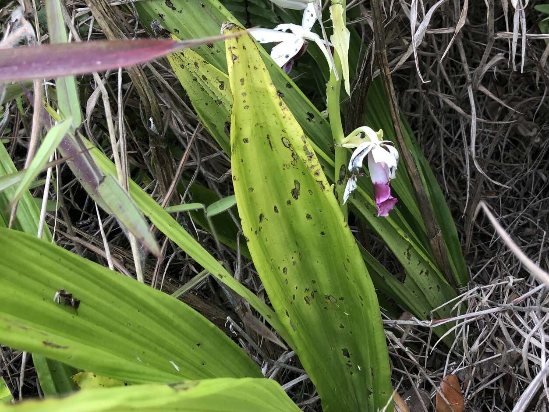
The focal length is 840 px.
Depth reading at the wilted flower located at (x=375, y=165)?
That's 58.0 cm.
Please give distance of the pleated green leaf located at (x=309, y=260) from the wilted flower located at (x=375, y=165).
Close to 8.0 cm.
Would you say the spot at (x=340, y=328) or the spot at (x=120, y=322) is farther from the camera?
Probably the spot at (x=340, y=328).
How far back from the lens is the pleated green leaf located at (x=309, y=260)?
About 58.0 cm.
